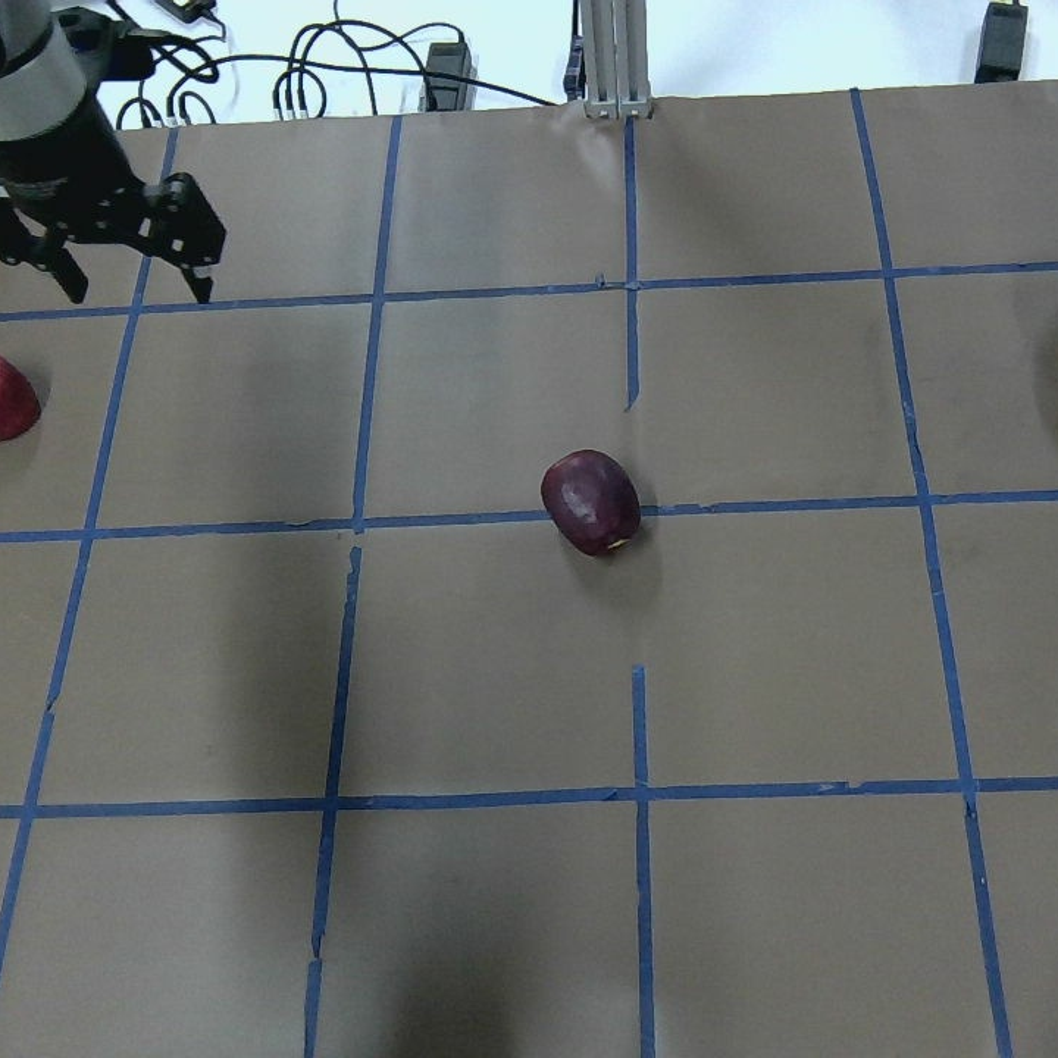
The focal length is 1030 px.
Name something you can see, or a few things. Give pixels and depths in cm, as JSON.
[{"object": "aluminium frame post", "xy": [613, 33], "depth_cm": 97.3}]
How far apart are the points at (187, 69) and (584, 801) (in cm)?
99.7
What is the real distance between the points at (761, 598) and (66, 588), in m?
0.595
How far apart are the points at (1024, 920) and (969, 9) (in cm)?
102.5
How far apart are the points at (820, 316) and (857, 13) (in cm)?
50.4
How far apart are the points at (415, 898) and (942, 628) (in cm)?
46.2
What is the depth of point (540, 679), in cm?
82.8
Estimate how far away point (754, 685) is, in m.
0.816
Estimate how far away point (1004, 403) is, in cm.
90.9
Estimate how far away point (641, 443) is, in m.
0.911
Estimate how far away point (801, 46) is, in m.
1.211
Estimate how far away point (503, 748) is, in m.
0.805
